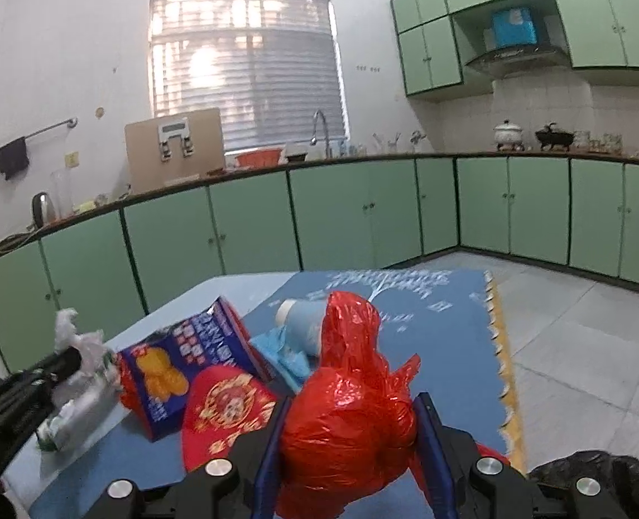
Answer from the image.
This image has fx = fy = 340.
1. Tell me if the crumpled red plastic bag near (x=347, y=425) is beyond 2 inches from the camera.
Yes
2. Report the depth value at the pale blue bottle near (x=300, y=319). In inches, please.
13 inches.
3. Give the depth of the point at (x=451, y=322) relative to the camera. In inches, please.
Maybe 14 inches.
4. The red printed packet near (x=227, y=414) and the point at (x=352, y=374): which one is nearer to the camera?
The point at (x=352, y=374), it seems.
